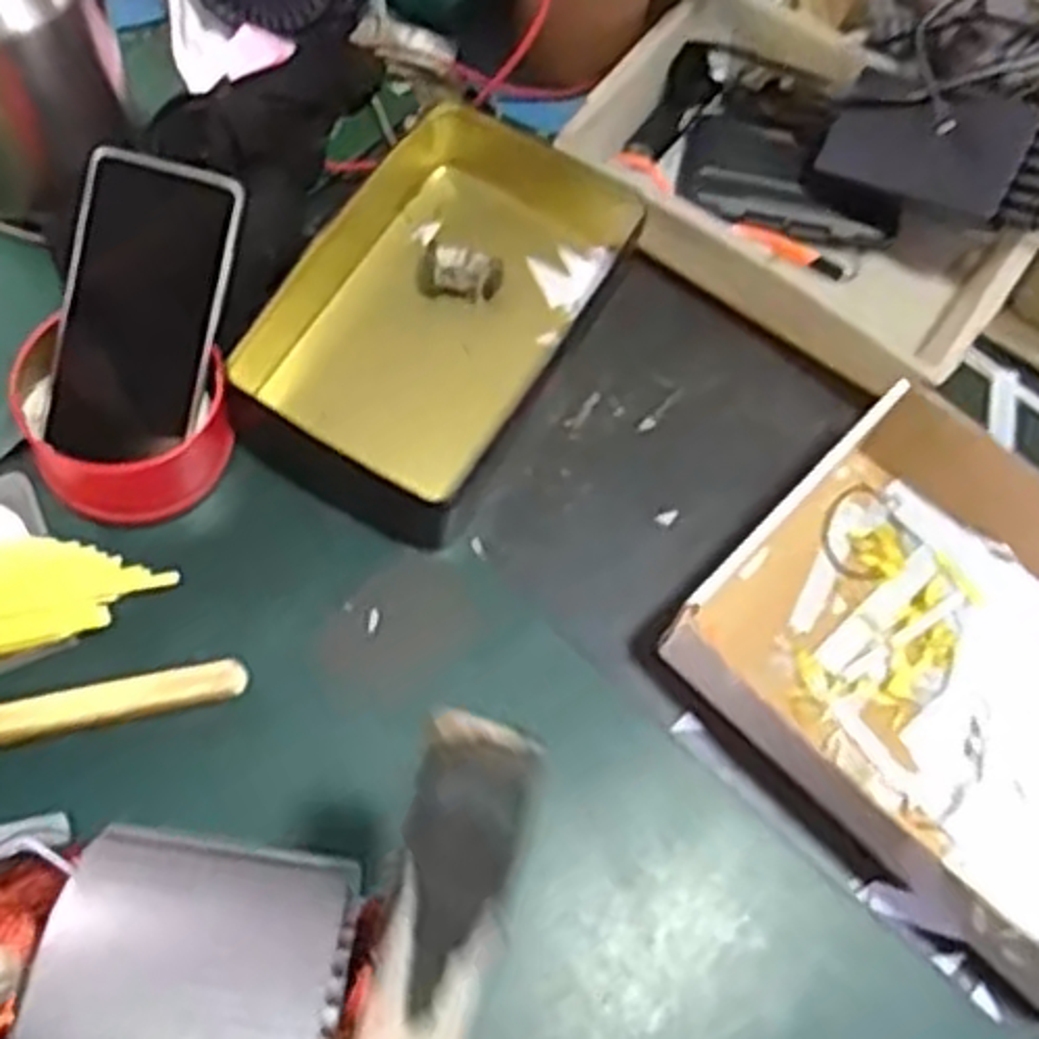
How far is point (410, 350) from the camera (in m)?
0.659
